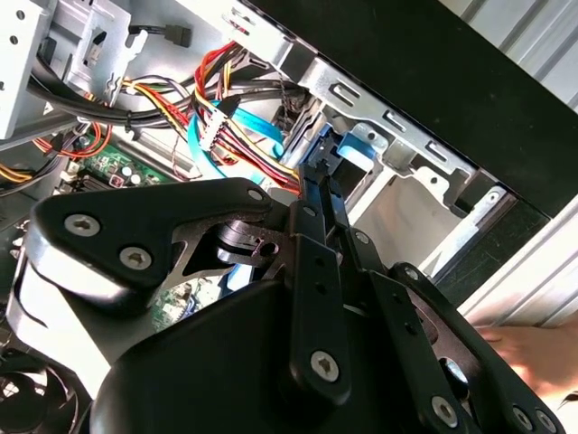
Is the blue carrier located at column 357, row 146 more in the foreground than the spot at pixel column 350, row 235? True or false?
false
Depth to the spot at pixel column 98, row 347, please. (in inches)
Estimated at 2.5 in.
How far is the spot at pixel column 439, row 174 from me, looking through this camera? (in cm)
The camera is 16.0 cm from the spot at pixel column 439, row 174.
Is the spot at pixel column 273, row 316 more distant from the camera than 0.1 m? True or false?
false
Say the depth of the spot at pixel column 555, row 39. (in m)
About 0.278 m from the camera.
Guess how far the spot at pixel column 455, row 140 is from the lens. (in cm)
About 13.8 cm from the camera.
